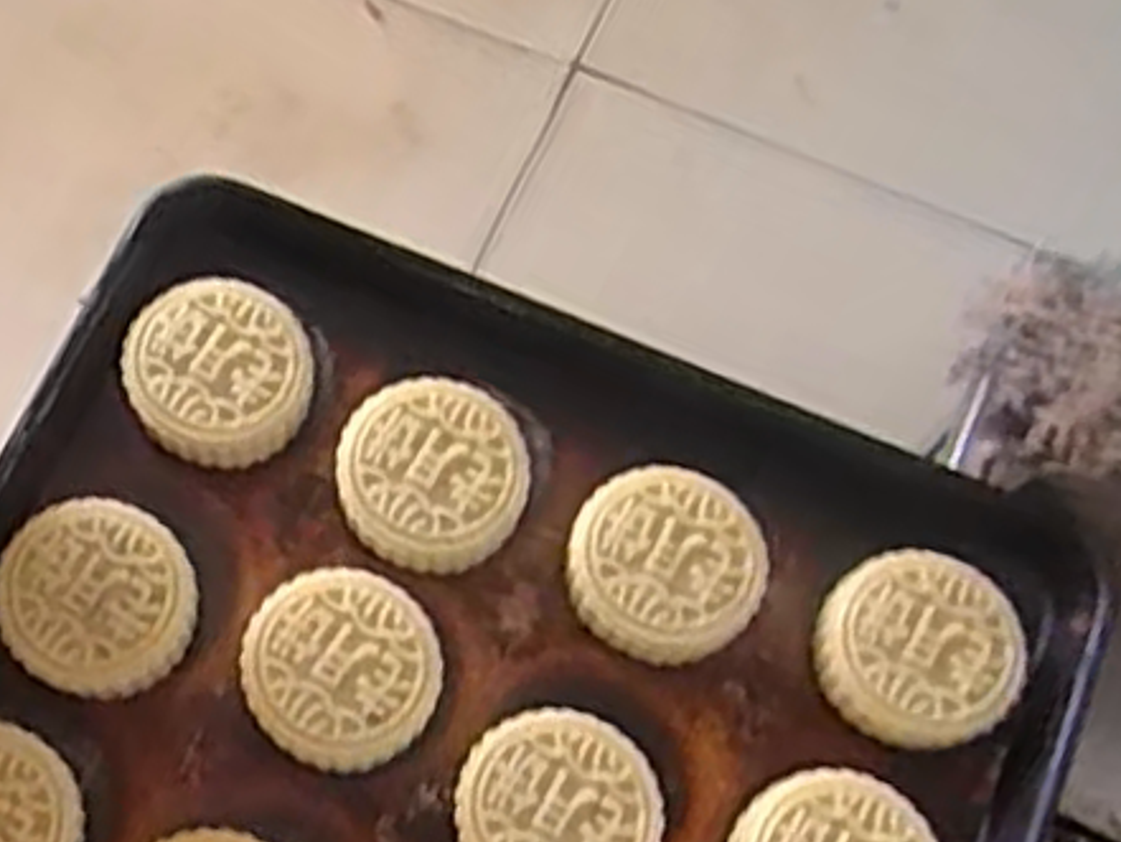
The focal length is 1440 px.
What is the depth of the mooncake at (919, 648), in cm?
52.9
